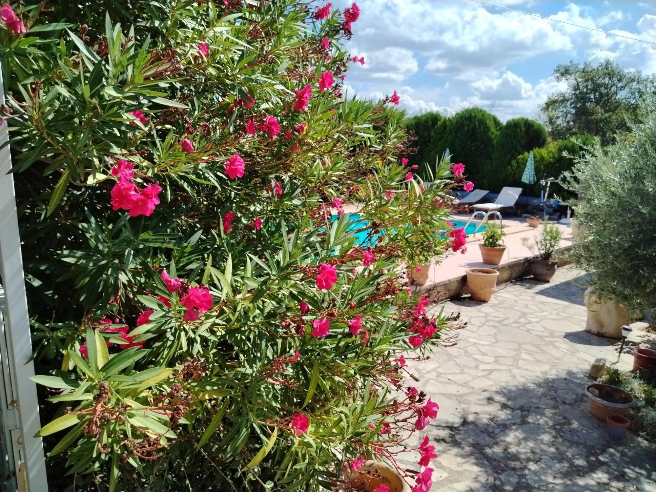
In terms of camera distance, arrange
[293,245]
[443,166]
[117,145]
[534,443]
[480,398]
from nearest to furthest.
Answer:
[117,145]
[293,245]
[443,166]
[534,443]
[480,398]

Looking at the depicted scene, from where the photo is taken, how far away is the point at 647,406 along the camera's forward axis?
3.80 meters

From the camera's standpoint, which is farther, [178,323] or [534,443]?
[534,443]

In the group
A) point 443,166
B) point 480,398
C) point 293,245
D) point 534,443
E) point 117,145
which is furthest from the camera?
point 480,398

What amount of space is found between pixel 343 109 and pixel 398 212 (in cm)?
57

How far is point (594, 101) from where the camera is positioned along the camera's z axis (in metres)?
21.8

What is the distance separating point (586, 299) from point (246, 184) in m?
5.23

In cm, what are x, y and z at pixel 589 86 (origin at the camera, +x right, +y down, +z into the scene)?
(1185, -724, 2183)

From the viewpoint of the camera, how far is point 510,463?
328cm

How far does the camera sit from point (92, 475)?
5.18 ft

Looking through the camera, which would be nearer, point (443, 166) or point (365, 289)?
point (365, 289)

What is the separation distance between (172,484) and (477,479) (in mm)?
2118

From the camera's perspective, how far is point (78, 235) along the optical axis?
146 cm

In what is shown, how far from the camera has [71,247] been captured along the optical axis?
1500mm

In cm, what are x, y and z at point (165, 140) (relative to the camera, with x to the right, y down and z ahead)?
(-49, -32, 145)

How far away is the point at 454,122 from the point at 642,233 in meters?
13.5

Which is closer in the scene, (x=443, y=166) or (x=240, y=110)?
(x=240, y=110)

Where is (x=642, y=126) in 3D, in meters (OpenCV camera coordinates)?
(2.48, -0.95, 3.81)

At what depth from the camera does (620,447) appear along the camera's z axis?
11.6 feet

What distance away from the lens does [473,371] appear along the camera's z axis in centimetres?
469

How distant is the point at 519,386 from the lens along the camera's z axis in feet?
14.6

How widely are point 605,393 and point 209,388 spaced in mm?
3787

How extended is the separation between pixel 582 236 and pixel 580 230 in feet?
1.01
